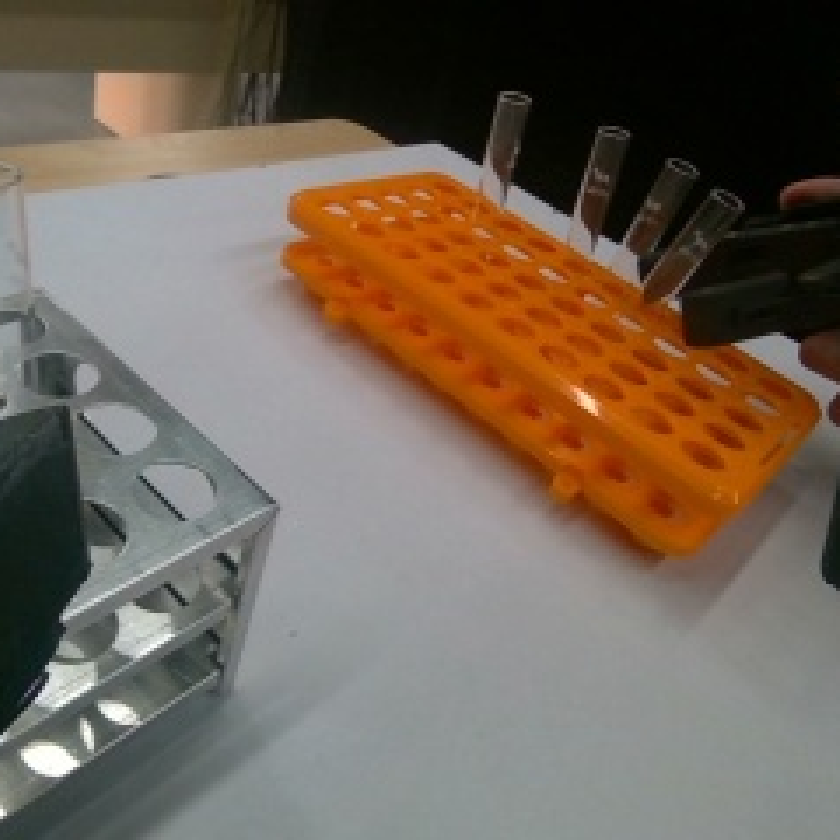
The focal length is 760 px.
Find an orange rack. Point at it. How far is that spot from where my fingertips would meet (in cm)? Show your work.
Where the fingertips would meet: pixel (441, 433), depth ≈ 11.2 cm
Orange rack: pixel (659, 425), depth ≈ 29.8 cm
Ahead = object depth - fingertip depth = 29.8 - 11.2 = 18.6 cm
Right of the fingertips ≈ 10.2 cm
Down from the fingertips ≈ 0.0 cm
Total distance = sqrt(ahead^2 + right^2 + down^2) = sqrt(18.6^2 + 10.2^2 + 0.0^2) = 21.2 cm
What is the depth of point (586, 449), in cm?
30.9
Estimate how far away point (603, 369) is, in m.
0.314
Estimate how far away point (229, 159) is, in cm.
55.8
